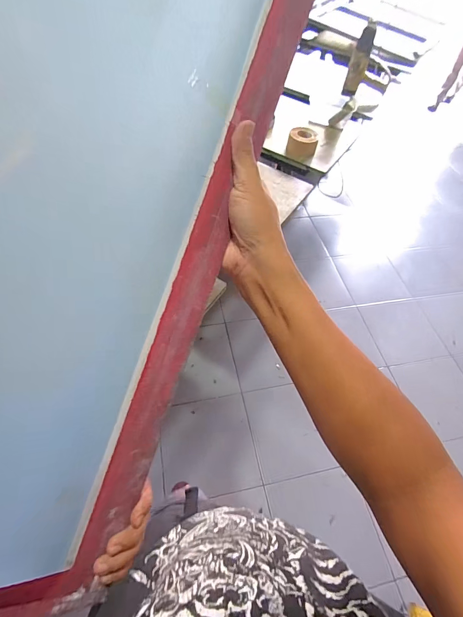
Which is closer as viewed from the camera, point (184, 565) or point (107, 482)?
point (107, 482)

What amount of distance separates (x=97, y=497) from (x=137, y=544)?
0.063 m

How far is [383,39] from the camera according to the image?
66.48 inches

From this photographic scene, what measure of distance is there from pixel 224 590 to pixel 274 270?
0.267m

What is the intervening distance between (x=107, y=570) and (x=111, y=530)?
0.033 meters

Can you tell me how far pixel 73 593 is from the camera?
27.0 centimetres

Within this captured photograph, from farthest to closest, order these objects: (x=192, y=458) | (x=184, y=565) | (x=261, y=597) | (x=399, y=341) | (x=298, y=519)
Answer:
(x=399, y=341) > (x=192, y=458) > (x=298, y=519) > (x=184, y=565) > (x=261, y=597)

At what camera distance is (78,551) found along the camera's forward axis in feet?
0.869

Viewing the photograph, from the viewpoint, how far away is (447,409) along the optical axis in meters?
1.635

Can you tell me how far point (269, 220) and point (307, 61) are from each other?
2029mm

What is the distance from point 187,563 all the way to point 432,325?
200.1cm

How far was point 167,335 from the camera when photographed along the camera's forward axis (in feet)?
0.904

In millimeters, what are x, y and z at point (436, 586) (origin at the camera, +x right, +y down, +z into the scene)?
(145, 196, 225)

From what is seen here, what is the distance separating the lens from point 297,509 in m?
1.253

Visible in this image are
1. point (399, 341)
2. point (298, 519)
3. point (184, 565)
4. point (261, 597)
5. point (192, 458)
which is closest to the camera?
point (261, 597)

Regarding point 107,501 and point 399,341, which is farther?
point 399,341

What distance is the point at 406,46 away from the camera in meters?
1.716

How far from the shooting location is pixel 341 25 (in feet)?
5.896

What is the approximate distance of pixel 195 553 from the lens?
0.311m

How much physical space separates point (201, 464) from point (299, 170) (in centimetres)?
124.3

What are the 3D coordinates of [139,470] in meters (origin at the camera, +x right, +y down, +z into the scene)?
(-0.082, 0.145, 0.285)

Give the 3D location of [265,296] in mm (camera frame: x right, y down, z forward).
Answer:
(31, -10, 291)
